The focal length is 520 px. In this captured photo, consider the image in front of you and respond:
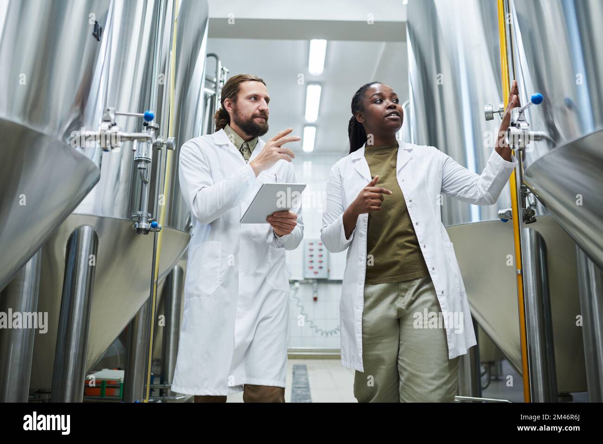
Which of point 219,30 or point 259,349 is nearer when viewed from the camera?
point 259,349

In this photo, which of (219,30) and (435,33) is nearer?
(435,33)

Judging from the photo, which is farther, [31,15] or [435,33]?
[435,33]

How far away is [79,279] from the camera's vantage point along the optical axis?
206 cm

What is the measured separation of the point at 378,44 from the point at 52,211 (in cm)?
474

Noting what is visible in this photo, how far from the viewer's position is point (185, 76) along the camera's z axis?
2984 mm

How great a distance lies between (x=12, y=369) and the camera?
1987 mm

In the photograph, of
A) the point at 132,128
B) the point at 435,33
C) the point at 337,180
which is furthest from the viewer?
the point at 435,33

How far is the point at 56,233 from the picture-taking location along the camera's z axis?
2.11 meters

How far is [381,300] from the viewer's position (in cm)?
166

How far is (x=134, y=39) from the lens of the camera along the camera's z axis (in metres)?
2.17

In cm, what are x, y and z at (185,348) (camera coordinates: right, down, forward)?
(-38, 41, 170)

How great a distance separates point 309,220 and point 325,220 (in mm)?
6579

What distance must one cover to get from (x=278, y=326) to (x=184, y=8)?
6.81 feet

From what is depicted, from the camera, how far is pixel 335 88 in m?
6.56

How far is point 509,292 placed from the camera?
245 centimetres

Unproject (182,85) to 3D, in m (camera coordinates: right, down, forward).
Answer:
(-0.67, -0.78, 2.96)

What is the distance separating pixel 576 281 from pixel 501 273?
1.07 ft

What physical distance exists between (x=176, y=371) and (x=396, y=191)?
3.11 ft

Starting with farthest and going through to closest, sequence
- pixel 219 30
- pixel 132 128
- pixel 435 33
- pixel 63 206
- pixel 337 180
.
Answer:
pixel 219 30 > pixel 435 33 > pixel 132 128 > pixel 337 180 > pixel 63 206

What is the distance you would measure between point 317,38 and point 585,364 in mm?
3377

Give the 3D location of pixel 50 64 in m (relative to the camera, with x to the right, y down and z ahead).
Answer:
(-0.65, -0.41, 1.34)

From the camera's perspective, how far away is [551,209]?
172 centimetres
